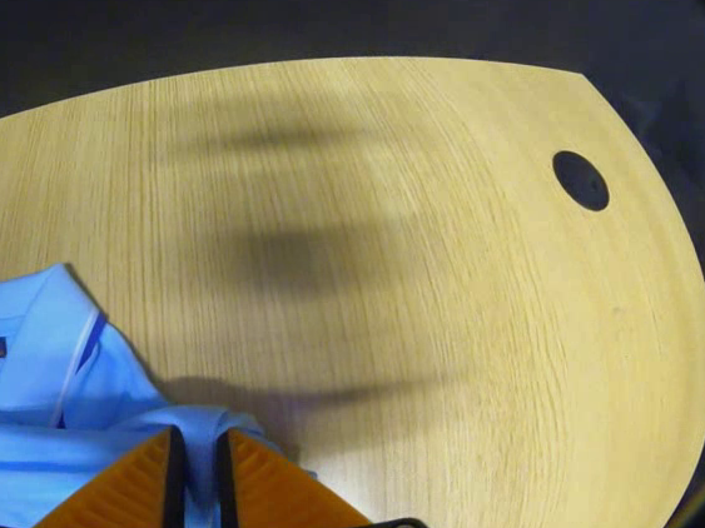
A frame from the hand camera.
Input: What is the distance between the camera and the table seen at (x=388, y=302)? Tell me briefly.
Output: 205mm from the camera.
Input: Between the point at (x=306, y=385) and the point at (x=233, y=48), how much farther out is the latter? Tell me briefly.
Output: Around 63mm deeper.
Input: Tell me how far it is between the table seen at (x=388, y=302) and the point at (x=233, y=48). Tell me briefly.
Output: The distance is about 221mm.
